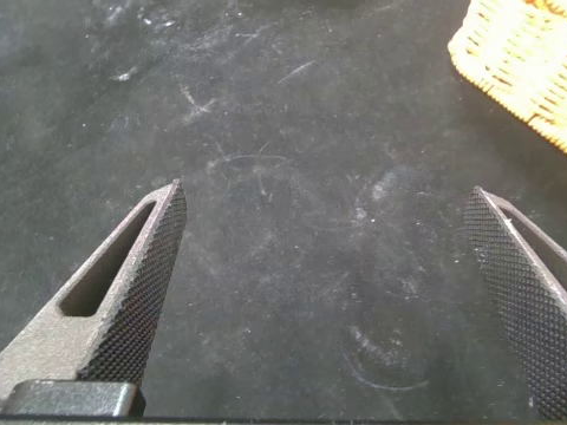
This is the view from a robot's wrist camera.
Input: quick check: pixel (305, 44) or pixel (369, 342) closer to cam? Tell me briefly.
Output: In the comparison between pixel (305, 44) and pixel (369, 342), the closer to the camera is pixel (369, 342).
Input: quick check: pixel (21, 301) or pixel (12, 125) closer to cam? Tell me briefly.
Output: In the comparison between pixel (21, 301) and pixel (12, 125), the closer to the camera is pixel (21, 301).
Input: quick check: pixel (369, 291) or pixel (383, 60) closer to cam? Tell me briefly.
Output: In the comparison between pixel (369, 291) and pixel (383, 60), the closer to the camera is pixel (369, 291).
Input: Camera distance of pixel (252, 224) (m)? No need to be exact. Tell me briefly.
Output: The camera sees pixel (252, 224) at a depth of 0.20 m.
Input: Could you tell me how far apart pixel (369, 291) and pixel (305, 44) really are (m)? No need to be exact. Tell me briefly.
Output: The distance of pixel (369, 291) from pixel (305, 44) is about 0.16 m.
